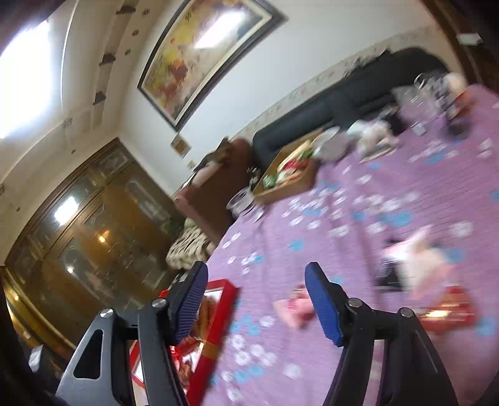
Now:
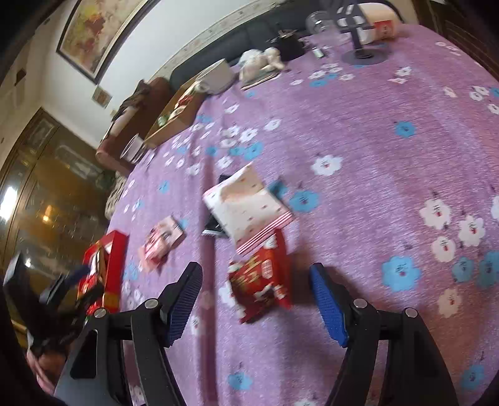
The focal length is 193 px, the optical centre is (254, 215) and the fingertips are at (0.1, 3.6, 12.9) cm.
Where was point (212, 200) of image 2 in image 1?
[405, 256]
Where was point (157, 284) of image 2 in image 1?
[302, 342]
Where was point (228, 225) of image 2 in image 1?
[416, 278]
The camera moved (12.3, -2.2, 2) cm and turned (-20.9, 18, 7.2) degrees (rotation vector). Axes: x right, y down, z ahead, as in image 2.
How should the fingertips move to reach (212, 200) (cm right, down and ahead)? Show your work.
Same point in image 1: (405, 256)
Lens distortion: too large to triangulate
Depth ≈ 15.4 cm
Right of the camera = (x - centre x) × depth / focal length = (212 - 254) × 15.4 / 193 = -3.4 cm
Down from the camera = (y - centre y) × depth / focal length = (200 - 215) × 15.4 / 193 = -1.2 cm
From the fingertips = (right, down, depth) - fingertips = (-3.4, -1.2, 15.4) - (0.1, 3.6, 12.9) = (-3.5, -4.8, 2.5) cm
Would the fingertips close on that exact spot? no
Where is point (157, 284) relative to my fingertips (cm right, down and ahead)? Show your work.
Same point in image 1: (302, 342)
Lens distortion: too large to triangulate
Depth ≈ 20.9 cm
Right of the camera ≈ -12.1 cm
Down from the camera ≈ 8.8 cm
From the fingertips = (right, down, depth) - fingertips = (-12.1, 8.8, 20.9) - (0.1, 3.6, 12.9) = (-12.2, 5.2, 8.0) cm
Would the fingertips close on that exact spot? no
